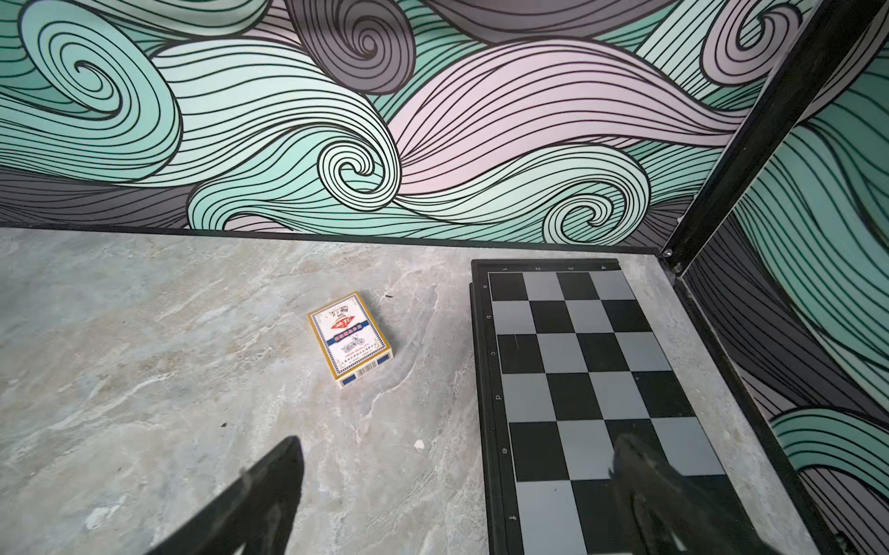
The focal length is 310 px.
**Question:** Using a camera-centered coordinate system with x forward, y left, z up, where is the boxed card deck, in centimeters?
**Answer:** (32.3, 10.7, -6.4)

